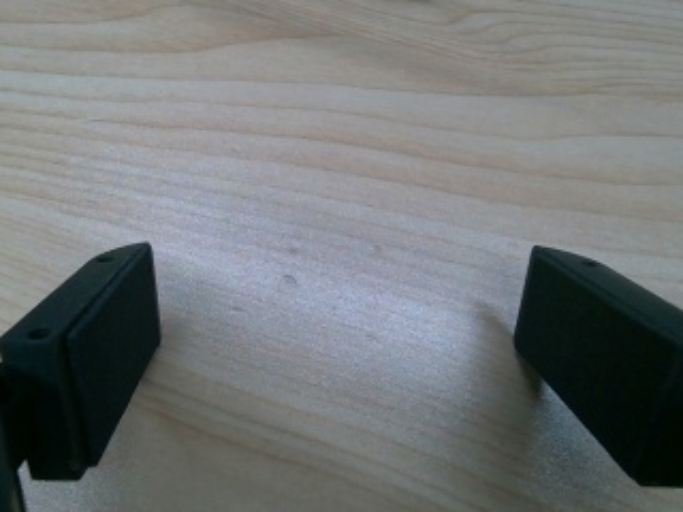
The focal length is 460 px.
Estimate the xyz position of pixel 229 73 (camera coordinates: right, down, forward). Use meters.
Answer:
(-0.034, -0.055, 0.136)

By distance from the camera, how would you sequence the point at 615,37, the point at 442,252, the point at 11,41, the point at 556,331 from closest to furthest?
the point at 556,331 → the point at 442,252 → the point at 11,41 → the point at 615,37

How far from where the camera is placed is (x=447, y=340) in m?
0.106

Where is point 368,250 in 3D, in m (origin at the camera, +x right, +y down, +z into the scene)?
(0.006, -0.001, 0.114)

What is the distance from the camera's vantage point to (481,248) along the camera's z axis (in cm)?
11.7

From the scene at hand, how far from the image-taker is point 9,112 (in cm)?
12.3

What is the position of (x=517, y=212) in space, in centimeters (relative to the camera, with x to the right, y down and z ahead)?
(4.4, -1.1, 12.2)

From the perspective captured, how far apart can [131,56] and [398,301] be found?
0.359 feet

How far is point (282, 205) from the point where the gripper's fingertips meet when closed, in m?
0.025

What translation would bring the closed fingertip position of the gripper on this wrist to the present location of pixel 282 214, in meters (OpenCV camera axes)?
(-0.013, -0.019, 0.003)

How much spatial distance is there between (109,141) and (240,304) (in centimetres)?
6.1

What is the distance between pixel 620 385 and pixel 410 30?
0.399 ft

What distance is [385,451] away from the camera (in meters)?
0.094

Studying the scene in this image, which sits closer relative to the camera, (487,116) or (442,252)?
(442,252)

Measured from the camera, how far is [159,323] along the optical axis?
0.099m

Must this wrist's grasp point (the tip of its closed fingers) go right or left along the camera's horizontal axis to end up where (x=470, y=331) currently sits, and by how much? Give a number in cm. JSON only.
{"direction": "right", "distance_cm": 3.1}

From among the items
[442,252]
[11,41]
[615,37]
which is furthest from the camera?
[615,37]

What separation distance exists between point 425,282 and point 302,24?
0.311 feet

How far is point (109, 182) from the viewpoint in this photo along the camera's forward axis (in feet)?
0.379

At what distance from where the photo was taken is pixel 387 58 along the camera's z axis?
0.472 ft

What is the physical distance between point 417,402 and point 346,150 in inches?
2.64

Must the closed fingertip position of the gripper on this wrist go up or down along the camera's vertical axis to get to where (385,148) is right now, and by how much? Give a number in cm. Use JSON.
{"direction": "up", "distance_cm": 3.8}

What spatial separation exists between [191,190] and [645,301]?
97mm

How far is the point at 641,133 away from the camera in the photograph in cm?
13.9

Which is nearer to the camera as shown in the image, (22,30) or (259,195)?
(259,195)

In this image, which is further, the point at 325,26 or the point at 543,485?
the point at 325,26

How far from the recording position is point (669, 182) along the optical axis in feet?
0.434
